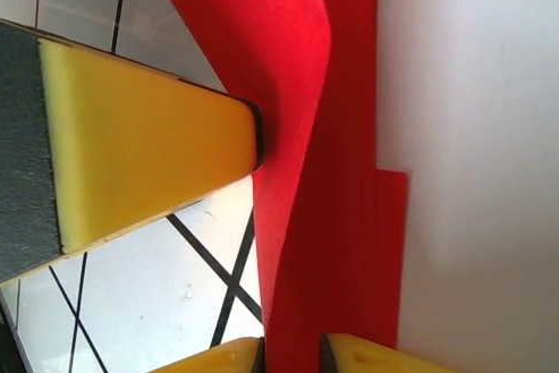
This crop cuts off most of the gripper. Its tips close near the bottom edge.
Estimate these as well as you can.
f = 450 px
| the sheet at column 296, row 86 height off gripper centerline, wrist view | up 5.1 cm |
| the sheet at column 296, row 86 offset from the fingertips along pointing direction | 2.4 cm |
